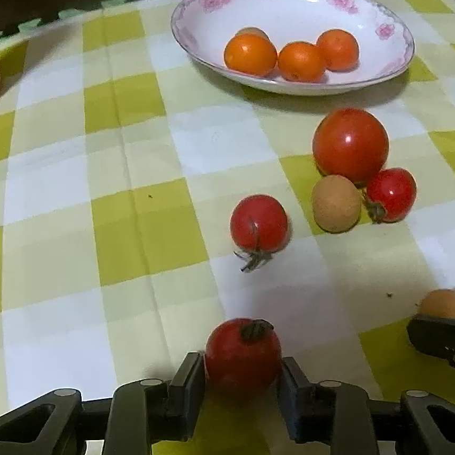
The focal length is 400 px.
Query: What would you say the width of the small red tomato near <242, 351> is? In millimetres, please. Number only.
Result: 28
Query: Nearer to camera: the large tomato near <350, 143>, or the small red tomato near <242, 351>?
Result: small red tomato
Query: I'm curious how wide the oval cherry tomato near <259, 220> is. In millimetres, please. Number only.
Result: 28
Query: Between the flowered white bowl and the oval cherry tomato near <259, 220>, which is nearer the lens?
Result: oval cherry tomato
